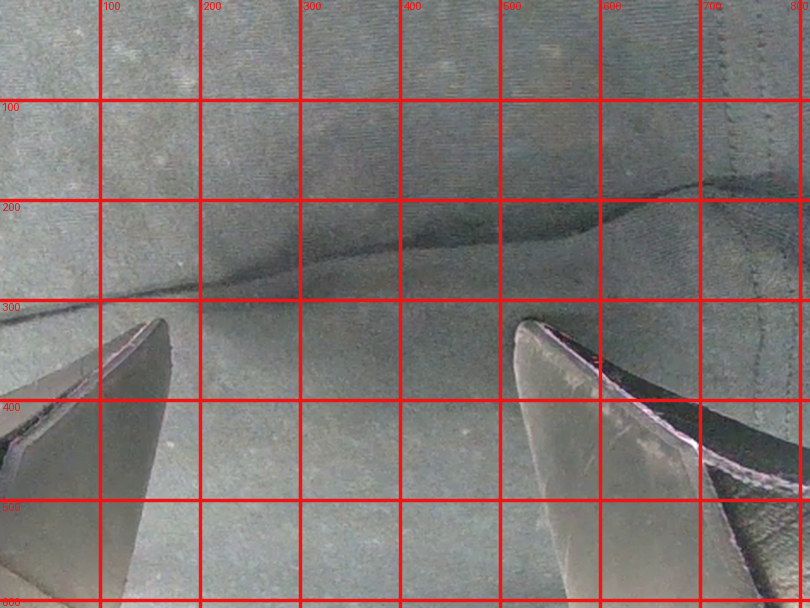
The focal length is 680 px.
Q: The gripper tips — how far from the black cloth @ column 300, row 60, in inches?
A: 2.3
